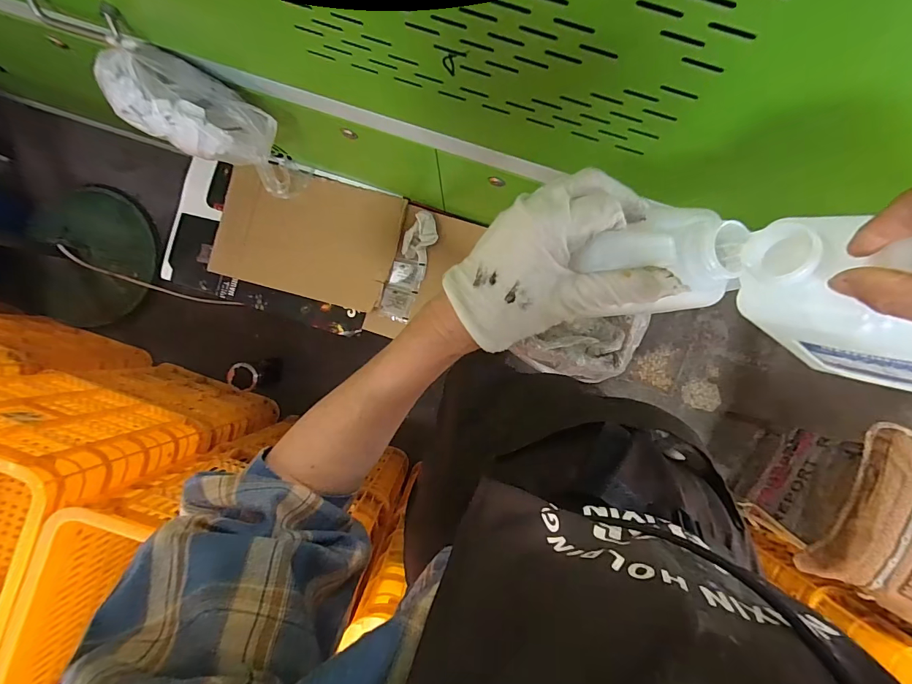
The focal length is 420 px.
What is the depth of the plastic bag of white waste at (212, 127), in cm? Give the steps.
Endpoints: (94, 73), (305, 180)
True size ≈ 32.9 cm
Size in the image = √((305 - 94)² + (180 - 73)²) = 237 px
Distance from the camera = focal length × true size / size in the image = 420 × 32.9 / 237 = 58.3 cm
